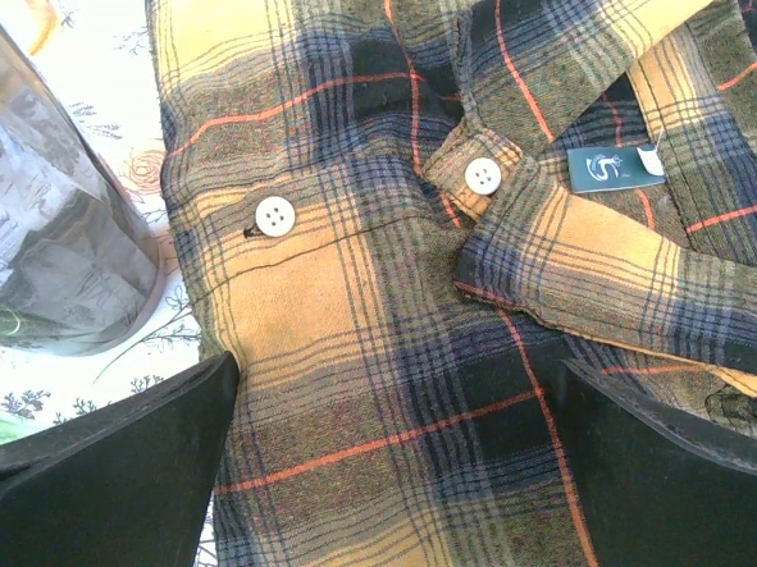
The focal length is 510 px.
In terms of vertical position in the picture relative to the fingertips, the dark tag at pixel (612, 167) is further up.
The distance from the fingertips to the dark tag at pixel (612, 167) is 107 millimeters.
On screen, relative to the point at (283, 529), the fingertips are higher.
